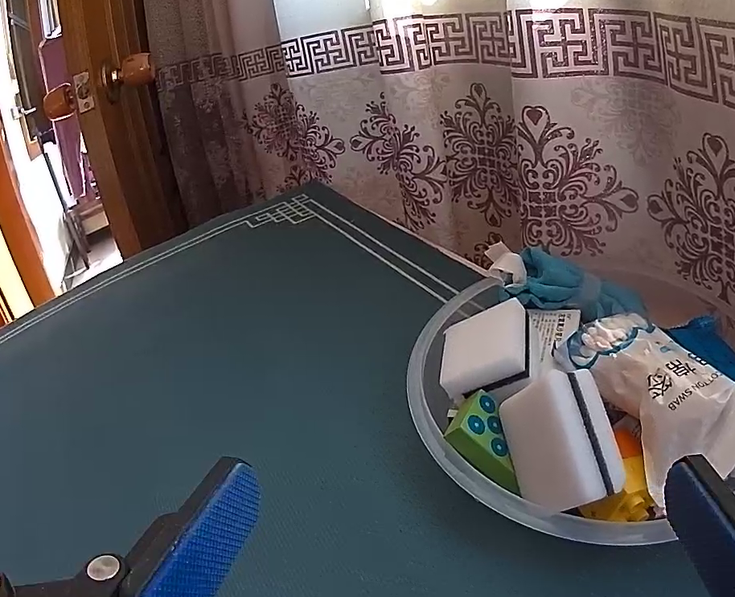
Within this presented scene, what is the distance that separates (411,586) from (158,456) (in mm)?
186

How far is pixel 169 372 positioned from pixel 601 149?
0.364 meters

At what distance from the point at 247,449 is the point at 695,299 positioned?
1.028ft

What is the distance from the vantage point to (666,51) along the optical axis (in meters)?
0.233

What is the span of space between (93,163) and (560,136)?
2.020 feet

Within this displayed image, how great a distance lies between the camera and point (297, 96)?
1.924 ft

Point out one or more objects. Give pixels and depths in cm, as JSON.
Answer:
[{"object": "wooden door", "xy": [99, 34], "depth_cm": 58.9}]

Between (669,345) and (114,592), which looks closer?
(114,592)

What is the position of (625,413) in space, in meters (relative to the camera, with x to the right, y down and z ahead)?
(0.120, 0.055, 0.206)

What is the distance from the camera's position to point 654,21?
23.5 cm

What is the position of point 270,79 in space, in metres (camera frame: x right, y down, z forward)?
(-0.181, -0.376, 0.793)

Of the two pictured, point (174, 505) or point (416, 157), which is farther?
point (416, 157)

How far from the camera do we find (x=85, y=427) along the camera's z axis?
328mm

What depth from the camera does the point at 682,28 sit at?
0.204 meters

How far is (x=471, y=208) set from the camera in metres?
0.499

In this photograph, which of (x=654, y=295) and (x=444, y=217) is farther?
(x=444, y=217)

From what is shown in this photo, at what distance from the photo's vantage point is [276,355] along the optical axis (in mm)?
362

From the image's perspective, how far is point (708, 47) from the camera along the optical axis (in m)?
0.190
